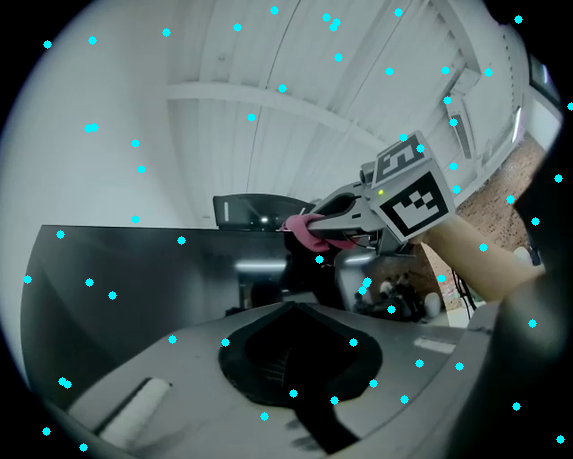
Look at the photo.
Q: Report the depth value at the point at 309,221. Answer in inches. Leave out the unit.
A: 7.9
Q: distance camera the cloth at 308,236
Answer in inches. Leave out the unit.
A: 7.7
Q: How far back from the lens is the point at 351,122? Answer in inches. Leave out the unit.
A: 38.2
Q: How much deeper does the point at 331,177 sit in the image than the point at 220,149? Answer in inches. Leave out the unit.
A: 20.1
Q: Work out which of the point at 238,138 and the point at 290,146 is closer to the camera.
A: point at 238,138
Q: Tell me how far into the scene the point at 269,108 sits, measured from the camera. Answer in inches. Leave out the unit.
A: 33.7
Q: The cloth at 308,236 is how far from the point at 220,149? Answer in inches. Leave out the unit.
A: 52.4
